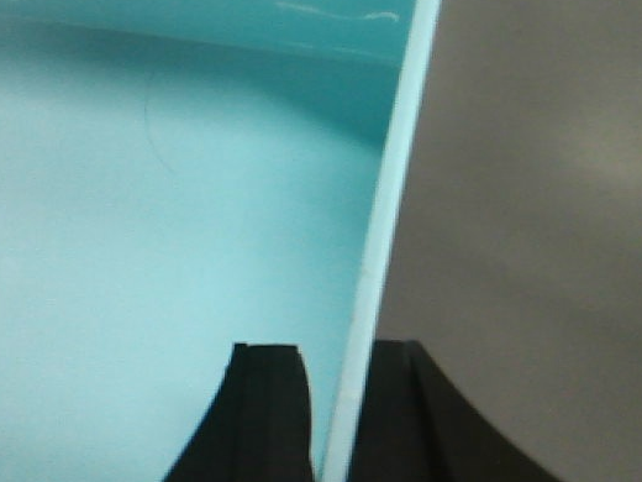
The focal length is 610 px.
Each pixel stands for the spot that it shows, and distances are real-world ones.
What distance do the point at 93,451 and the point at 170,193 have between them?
8.6 centimetres

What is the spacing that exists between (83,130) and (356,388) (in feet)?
0.509

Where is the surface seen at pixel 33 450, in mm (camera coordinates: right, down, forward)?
(-91, 66, 198)

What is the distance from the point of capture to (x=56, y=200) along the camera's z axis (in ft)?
0.679

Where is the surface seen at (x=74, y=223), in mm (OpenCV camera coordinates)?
(-83, -6, 206)

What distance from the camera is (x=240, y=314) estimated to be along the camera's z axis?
20.1 centimetres

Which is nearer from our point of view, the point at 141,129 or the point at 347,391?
the point at 347,391

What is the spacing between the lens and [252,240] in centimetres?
20.1

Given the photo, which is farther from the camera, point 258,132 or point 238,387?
point 258,132

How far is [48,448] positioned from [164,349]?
4.7cm

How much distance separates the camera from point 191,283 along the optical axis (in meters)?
0.201

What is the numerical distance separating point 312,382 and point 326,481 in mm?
102

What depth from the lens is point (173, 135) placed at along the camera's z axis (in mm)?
207

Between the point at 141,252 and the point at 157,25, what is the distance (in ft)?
0.261

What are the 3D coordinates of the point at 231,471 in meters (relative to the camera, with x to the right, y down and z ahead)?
(-0.012, 0.030, 0.082)

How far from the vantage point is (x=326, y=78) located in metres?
0.210

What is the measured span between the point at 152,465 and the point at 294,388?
123mm

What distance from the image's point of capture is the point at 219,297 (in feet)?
0.663

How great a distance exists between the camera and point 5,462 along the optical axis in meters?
0.198

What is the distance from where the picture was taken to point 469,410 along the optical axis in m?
0.092

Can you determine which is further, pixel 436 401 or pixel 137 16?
pixel 137 16
